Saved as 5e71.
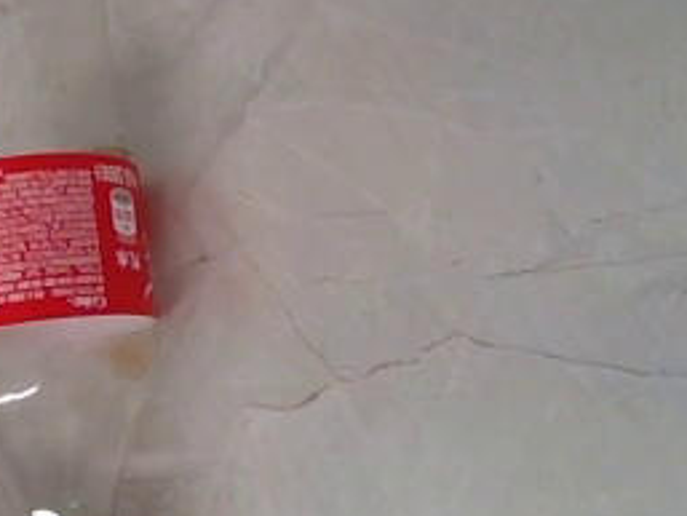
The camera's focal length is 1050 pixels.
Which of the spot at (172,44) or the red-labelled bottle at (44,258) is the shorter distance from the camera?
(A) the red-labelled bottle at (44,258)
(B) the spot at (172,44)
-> A
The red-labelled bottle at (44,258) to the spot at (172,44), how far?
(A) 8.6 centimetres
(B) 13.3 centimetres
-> A
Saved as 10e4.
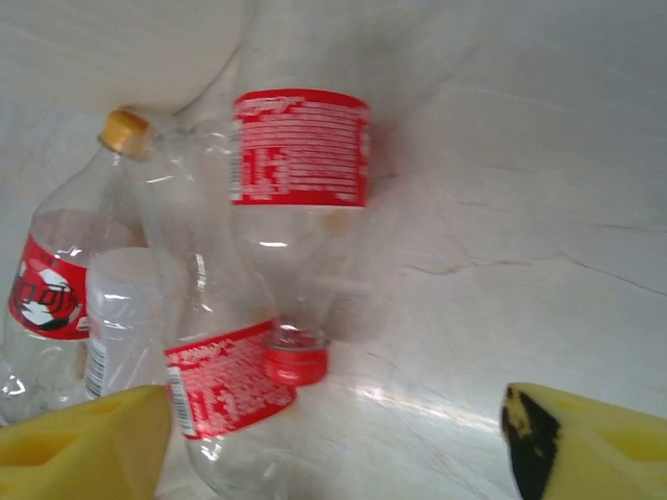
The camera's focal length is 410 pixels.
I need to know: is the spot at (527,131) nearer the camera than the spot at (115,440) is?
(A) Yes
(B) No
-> B
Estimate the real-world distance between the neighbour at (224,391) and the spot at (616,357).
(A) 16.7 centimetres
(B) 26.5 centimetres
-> A
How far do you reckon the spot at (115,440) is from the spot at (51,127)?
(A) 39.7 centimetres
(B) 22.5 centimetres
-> A
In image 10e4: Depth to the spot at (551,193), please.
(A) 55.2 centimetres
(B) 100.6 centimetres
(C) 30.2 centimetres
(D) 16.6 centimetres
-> D
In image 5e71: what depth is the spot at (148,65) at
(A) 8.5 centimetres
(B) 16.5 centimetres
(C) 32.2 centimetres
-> C
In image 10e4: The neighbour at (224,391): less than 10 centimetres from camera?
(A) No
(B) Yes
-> A
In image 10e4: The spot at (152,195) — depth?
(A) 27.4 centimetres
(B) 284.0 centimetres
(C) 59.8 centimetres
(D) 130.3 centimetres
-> A
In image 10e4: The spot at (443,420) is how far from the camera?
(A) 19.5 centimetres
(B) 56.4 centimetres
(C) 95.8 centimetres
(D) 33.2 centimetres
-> A
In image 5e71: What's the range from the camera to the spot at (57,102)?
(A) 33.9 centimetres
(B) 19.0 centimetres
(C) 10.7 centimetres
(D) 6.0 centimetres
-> A
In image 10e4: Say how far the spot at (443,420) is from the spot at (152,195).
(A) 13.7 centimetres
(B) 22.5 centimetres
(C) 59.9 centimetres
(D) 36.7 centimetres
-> B
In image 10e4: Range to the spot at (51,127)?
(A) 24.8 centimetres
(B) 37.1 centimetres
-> B
